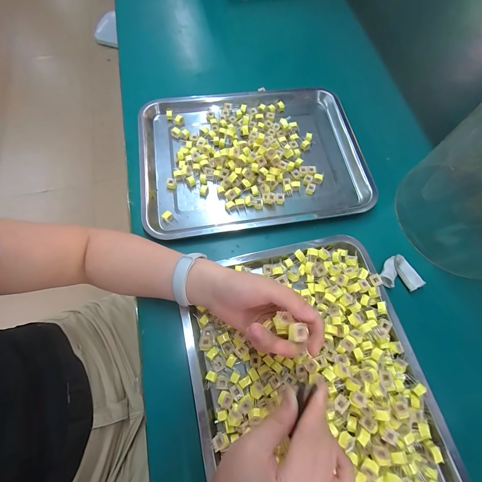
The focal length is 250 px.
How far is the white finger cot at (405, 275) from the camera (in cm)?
39.5
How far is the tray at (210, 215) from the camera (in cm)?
46.9
